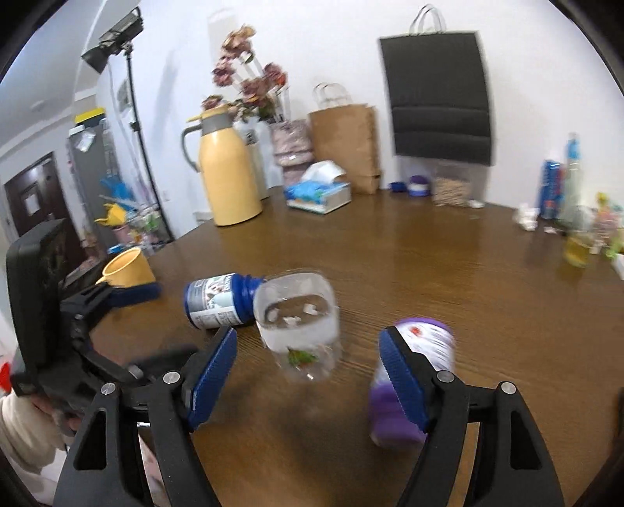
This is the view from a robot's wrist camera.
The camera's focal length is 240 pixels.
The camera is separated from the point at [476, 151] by 375 mm.
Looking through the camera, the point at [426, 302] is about 273 mm away.
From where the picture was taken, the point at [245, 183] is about 565 mm away.
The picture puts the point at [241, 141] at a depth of 529 mm.
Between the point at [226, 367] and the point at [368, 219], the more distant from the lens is the point at [368, 219].
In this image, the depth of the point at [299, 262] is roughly 394 mm.
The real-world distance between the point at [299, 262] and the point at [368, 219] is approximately 200 mm.
